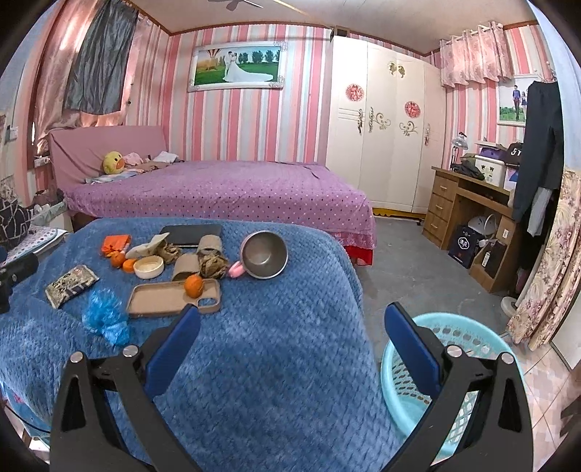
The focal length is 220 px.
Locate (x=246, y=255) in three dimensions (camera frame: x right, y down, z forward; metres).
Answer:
(-0.078, 0.028, 0.379)

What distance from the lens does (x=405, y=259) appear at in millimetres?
1543

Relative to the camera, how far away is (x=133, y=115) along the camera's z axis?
188.2cm

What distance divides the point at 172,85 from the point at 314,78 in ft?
6.545

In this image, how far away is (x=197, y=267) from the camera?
13.73 inches

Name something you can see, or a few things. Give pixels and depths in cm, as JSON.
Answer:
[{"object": "light blue basket", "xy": [461, 327], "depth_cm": 27.4}, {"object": "wooden desk", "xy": [468, 203], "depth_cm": 154.4}]

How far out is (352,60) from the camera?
6.019 ft

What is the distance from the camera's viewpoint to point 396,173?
2.355m

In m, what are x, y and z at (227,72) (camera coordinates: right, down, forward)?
(-0.853, -2.208, 2.294)

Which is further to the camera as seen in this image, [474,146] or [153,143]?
[153,143]

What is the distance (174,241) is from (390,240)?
1.818m

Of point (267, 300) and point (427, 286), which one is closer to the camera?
point (267, 300)

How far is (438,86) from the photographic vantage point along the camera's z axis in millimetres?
1903

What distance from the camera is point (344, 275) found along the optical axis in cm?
41.8

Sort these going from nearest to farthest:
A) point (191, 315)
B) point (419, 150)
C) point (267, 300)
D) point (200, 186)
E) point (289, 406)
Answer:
1. point (191, 315)
2. point (289, 406)
3. point (267, 300)
4. point (200, 186)
5. point (419, 150)

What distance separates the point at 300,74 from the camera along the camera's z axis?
237.5cm

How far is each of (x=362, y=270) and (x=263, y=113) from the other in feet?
7.745

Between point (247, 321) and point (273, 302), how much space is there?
0.167 ft
